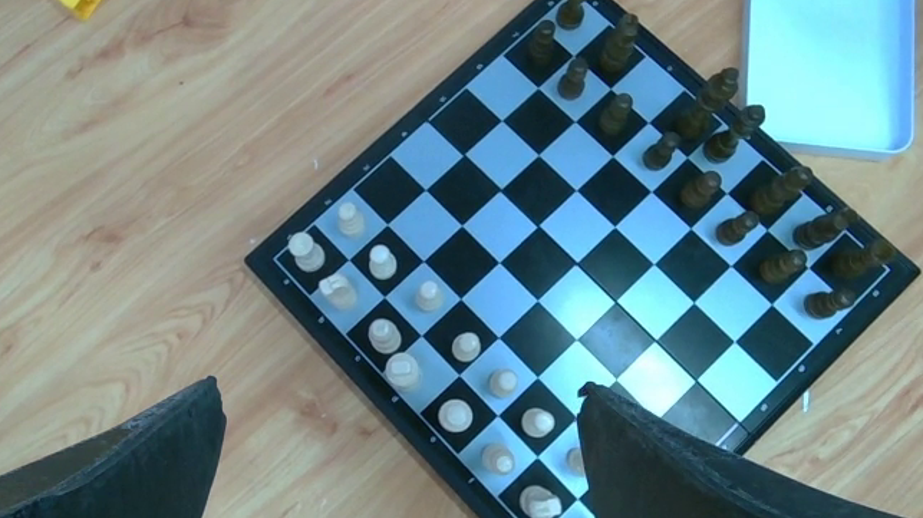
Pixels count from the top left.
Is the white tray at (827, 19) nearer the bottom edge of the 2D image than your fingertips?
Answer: No.
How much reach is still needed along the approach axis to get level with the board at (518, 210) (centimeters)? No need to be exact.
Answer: Around 21 centimeters to go.
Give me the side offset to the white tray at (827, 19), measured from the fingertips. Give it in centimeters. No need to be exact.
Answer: Roughly 27 centimeters to the right.
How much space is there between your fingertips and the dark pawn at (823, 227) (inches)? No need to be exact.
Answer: 12 inches from the fingertips.
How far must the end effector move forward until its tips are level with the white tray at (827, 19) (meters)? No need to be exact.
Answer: Still 0.32 meters.
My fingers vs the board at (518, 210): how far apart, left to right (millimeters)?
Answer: Around 68 millimeters to the right.
